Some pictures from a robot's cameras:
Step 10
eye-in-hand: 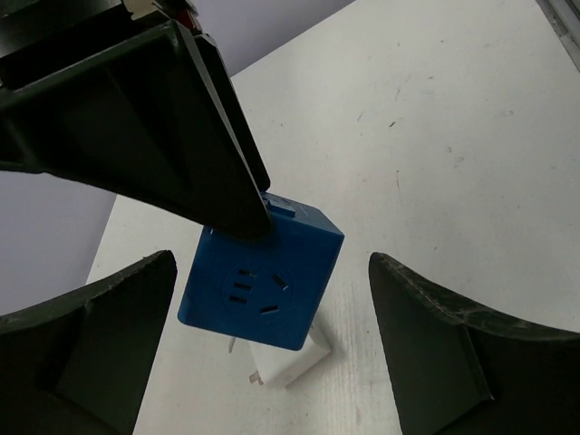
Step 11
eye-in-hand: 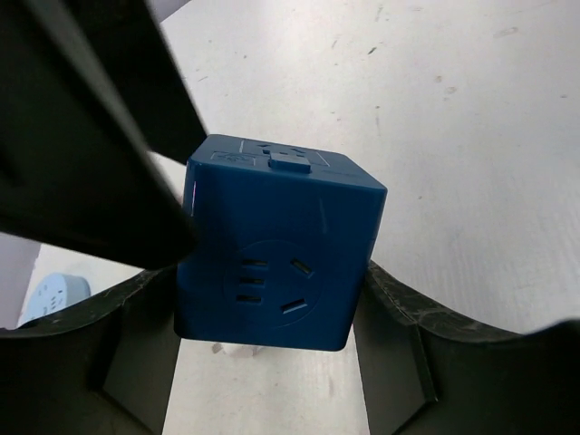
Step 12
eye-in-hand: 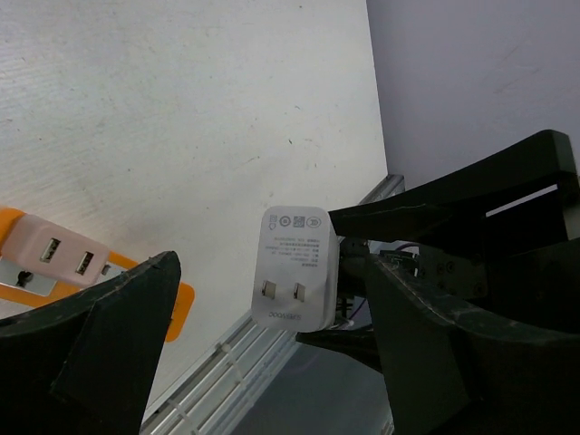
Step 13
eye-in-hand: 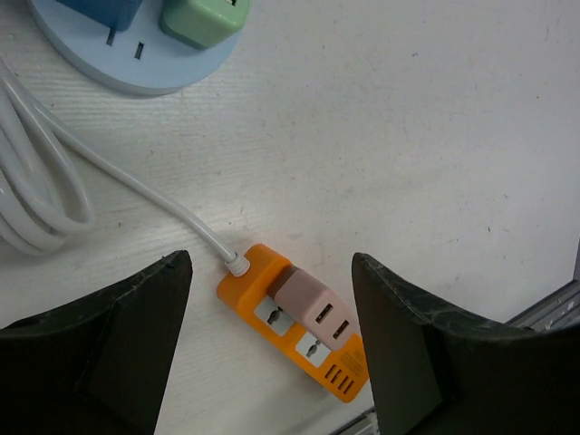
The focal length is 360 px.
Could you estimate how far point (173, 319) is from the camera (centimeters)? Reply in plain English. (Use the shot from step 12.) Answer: Its depth is about 29.2 cm.
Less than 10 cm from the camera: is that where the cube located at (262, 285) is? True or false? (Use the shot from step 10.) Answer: false
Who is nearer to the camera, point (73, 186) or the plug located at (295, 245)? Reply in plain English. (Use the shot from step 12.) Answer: It's the plug located at (295, 245).
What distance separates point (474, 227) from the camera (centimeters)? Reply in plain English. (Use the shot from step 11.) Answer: Around 22.1 cm.
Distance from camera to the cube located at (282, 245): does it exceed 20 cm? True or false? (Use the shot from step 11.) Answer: false
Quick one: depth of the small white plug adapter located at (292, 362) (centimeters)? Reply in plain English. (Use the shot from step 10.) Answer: Its depth is about 28.3 cm.
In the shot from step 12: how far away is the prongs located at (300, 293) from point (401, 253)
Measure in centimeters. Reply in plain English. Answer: It comes to 36.2 cm.
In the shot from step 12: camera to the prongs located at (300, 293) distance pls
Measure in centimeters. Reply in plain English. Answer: It's roughly 15.0 cm from the lens.
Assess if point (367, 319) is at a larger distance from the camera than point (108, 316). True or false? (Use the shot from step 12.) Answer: true
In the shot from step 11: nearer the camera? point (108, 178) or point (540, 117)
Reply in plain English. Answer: Point (108, 178) is in front.
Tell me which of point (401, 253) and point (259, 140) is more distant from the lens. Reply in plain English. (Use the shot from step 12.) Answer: Point (401, 253), it's more distant.
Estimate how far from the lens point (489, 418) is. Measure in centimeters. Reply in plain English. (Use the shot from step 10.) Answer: It's 6.6 cm away.
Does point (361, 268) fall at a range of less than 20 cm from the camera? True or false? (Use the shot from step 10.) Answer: false
